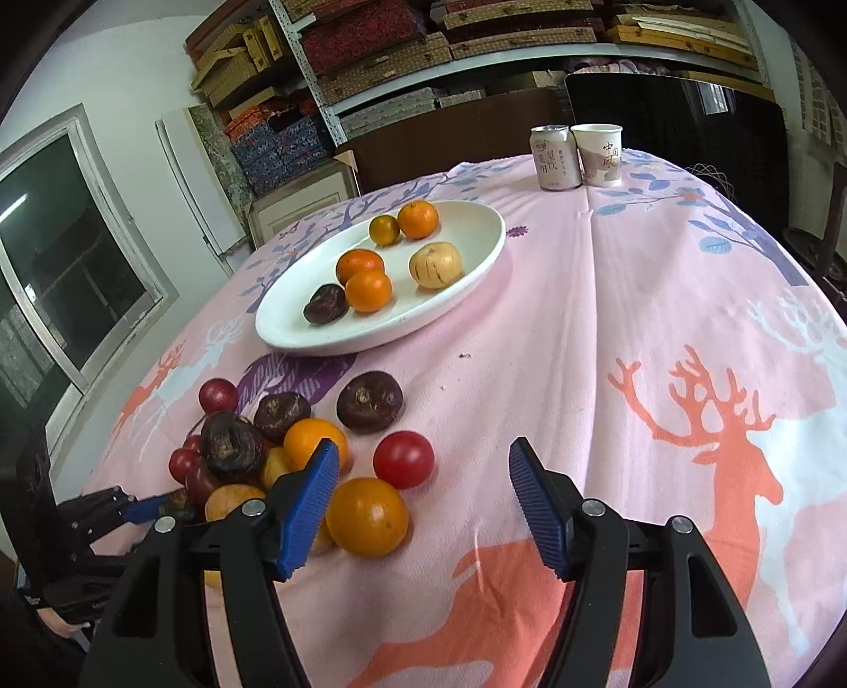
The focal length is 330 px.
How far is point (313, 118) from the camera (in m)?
1.084
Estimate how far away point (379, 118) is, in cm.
103.8
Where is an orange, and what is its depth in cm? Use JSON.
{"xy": [366, 514], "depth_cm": 12.1}
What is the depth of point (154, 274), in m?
1.025
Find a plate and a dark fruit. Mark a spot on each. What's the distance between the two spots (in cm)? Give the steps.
Plate: pixel (475, 228), depth ~ 30.9 cm
Dark fruit: pixel (369, 405), depth ~ 18.4 cm
Gap in the image plane ~ 17.9 cm
Depth gap = 30.9 - 18.4 = 12.5 cm
Straight-line distance = sqrt(gap in the image plane**2 + depth gap**2) = sqrt(17.9**2 + 12.5**2) = 21.8 cm
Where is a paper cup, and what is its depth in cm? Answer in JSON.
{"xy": [598, 142], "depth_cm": 30.2}
